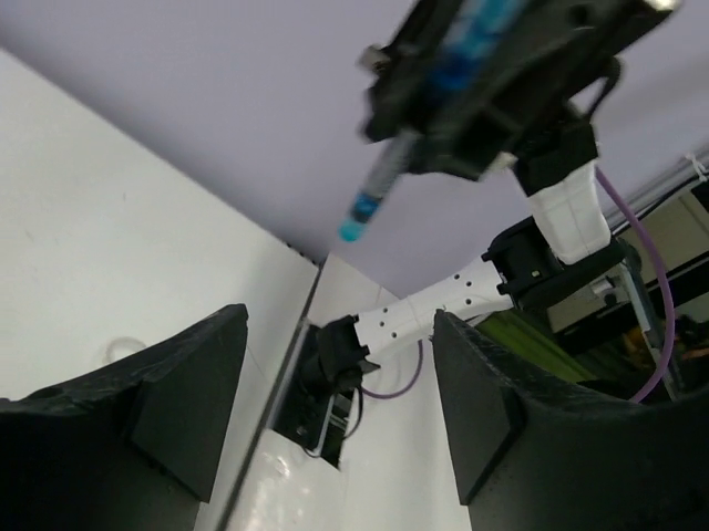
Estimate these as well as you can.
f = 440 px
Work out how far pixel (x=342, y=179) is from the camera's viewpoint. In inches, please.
30.1 inches

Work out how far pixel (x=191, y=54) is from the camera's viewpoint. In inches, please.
26.5 inches

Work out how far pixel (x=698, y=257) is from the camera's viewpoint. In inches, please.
92.0 inches

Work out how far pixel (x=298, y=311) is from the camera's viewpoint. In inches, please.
29.3 inches

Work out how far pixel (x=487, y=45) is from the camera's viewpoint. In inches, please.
4.3 inches

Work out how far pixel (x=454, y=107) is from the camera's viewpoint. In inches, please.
4.6 inches

